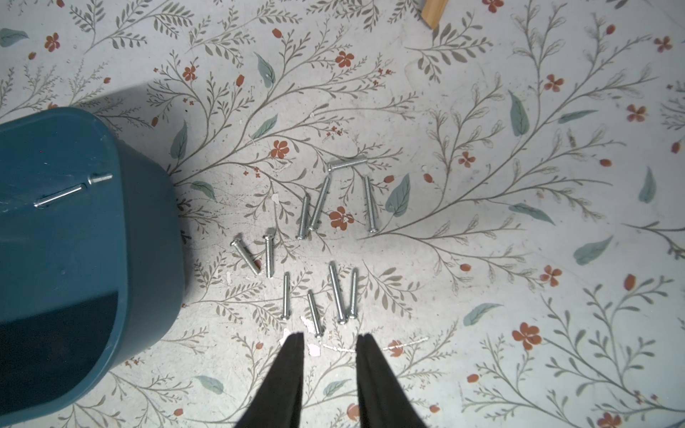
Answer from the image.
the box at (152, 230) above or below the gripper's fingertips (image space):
Above
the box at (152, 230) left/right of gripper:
Left
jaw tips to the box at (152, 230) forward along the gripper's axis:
7.3 cm
